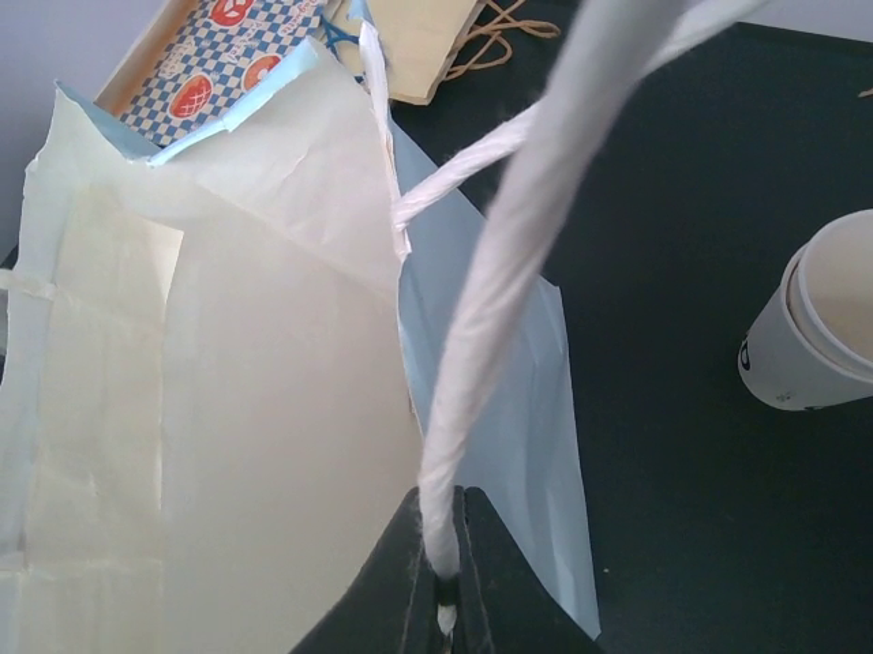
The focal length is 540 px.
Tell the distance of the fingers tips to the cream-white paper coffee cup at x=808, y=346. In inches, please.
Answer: approx. 9.7 inches
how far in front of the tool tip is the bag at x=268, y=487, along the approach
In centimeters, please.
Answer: approx. 11.8 centimeters
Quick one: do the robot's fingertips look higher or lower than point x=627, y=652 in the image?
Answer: higher
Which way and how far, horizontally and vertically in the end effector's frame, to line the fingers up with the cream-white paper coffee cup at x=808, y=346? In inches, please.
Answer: right by 7.1 inches; down by 2.0 inches
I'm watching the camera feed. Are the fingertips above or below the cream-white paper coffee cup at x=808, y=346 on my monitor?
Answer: below
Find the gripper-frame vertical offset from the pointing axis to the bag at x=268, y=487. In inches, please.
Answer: down by 4.1 inches
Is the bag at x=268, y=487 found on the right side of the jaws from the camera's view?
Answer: no
